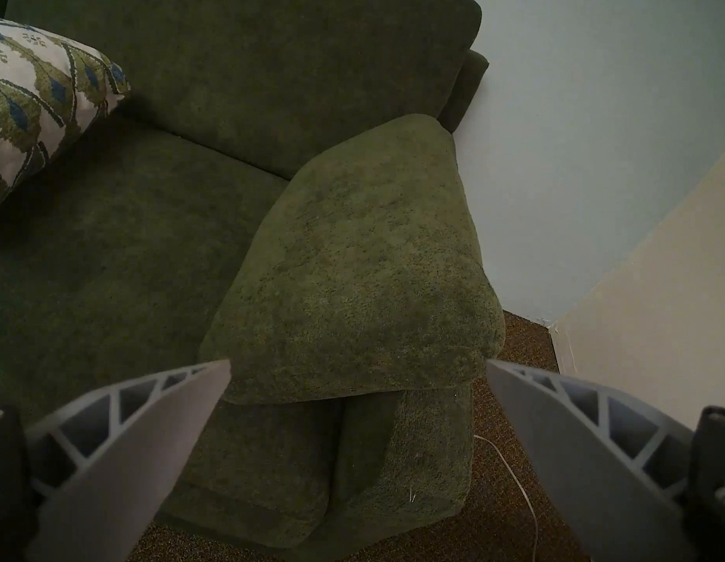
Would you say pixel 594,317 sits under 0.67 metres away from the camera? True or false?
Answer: False
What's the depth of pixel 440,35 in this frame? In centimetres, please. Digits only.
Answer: 64.1
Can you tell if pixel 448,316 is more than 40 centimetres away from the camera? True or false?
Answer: False
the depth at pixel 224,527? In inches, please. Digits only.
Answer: 16.2
